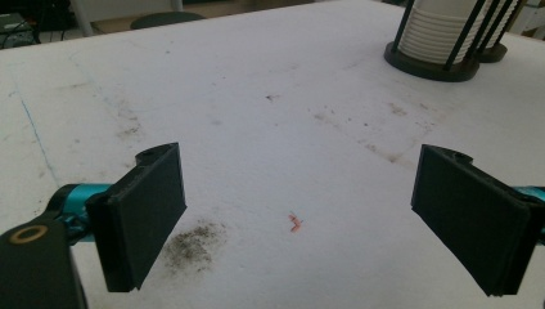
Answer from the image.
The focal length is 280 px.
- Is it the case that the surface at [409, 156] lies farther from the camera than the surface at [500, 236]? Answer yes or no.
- Yes
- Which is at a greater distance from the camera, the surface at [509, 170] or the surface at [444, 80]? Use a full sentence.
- Of the surface at [509, 170] and the surface at [444, 80], the camera is farther from the surface at [444, 80].
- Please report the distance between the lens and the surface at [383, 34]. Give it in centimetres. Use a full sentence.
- The surface at [383, 34] has a depth from the camera of 43.4 centimeters.
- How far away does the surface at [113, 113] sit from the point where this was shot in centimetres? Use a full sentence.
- Looking through the camera, the surface at [113, 113] is about 22.3 centimeters away.
